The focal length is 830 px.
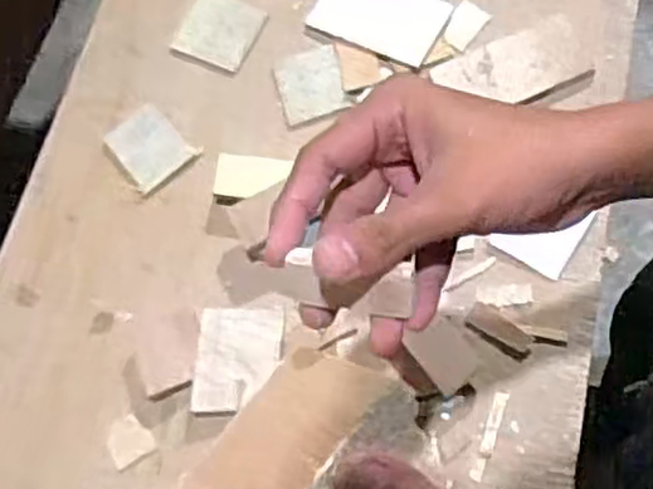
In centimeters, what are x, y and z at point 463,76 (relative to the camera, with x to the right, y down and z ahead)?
(13.0, -16.1, 77.9)

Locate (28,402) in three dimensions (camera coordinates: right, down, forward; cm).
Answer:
(-23.2, 12.4, 77.1)

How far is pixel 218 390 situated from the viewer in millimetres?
738

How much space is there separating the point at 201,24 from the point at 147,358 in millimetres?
318

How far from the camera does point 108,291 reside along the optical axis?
788 millimetres

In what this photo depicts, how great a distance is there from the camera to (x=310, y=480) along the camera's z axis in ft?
0.913

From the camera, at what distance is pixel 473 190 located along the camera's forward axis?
0.321m

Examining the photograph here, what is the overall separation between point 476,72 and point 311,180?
479 millimetres

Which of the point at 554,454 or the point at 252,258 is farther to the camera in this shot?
the point at 252,258

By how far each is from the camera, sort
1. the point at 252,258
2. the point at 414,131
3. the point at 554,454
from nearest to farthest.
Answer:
the point at 414,131
the point at 554,454
the point at 252,258

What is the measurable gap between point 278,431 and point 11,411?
0.519m

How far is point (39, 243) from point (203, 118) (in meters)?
0.172

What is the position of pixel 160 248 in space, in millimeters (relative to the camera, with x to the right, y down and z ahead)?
(-139, 0, 791)

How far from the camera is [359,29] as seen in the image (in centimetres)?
81.2

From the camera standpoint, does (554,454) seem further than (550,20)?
No

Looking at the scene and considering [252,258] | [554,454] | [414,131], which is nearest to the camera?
[414,131]

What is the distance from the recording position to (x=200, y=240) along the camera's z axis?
786 millimetres

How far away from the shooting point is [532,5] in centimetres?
79.2

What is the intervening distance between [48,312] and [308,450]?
1.791ft

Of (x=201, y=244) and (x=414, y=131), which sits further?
(x=201, y=244)

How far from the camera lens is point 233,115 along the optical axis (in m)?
0.813

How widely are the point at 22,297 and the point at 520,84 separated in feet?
1.547

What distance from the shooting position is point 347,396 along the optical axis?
0.299 metres
